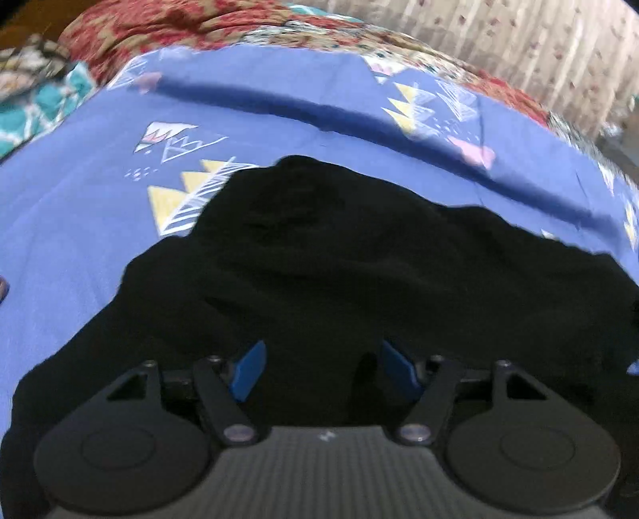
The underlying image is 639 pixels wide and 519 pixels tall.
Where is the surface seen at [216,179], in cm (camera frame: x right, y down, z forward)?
(-10.6, -9.0, 25.9)

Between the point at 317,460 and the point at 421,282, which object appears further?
the point at 421,282

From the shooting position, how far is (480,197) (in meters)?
0.37

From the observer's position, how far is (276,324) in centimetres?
15.8

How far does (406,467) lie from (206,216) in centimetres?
20.6

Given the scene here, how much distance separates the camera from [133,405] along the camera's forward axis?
6.1cm

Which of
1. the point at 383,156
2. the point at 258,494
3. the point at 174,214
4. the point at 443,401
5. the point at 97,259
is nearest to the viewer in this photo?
the point at 258,494

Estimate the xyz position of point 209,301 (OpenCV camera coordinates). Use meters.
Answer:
(-0.066, 0.015, 0.158)

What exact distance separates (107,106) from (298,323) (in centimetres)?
53.3

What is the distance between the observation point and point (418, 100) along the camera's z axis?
400mm

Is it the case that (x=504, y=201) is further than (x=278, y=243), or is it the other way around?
(x=504, y=201)

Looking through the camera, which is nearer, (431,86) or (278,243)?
(278,243)

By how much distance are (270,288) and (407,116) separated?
0.36 m

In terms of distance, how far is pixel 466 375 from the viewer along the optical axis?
0.09m

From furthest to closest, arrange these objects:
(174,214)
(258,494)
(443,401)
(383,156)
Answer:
1. (383,156)
2. (174,214)
3. (443,401)
4. (258,494)

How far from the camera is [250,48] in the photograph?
0.44 meters

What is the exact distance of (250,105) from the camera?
0.40 m

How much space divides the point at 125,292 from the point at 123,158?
0.724ft

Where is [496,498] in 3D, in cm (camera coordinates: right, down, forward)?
(3.0, 4.0, 3.5)

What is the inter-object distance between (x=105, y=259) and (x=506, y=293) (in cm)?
30.2

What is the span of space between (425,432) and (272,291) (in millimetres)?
125

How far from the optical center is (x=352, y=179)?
9.53 inches

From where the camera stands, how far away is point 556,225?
0.38 metres
